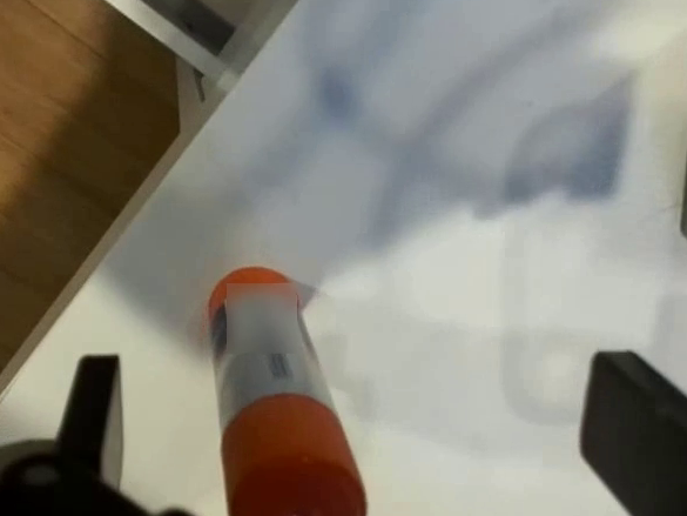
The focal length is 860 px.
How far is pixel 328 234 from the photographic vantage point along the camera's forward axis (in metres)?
0.256

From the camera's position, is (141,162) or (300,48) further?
(141,162)

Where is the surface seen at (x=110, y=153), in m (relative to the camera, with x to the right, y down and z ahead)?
(-0.266, -0.121, 0.964)

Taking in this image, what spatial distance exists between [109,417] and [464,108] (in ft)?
0.506

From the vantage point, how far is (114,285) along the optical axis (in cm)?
24.8

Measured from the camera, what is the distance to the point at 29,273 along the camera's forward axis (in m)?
0.993

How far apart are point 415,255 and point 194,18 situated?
0.315 metres

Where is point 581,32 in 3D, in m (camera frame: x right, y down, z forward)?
(0.062, -0.060, 0.250)

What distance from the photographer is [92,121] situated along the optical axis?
94.8cm

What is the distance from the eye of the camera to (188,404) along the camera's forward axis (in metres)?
0.267

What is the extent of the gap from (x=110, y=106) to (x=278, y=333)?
79.6cm

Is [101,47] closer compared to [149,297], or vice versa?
[149,297]

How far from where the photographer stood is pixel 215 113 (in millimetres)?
237

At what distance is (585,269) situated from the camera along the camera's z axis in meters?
0.276

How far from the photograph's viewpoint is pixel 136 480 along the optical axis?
0.894 feet

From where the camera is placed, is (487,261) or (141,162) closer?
(487,261)

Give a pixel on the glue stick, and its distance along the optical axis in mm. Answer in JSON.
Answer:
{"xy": [274, 369], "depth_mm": 193}

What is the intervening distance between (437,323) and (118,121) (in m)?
0.757
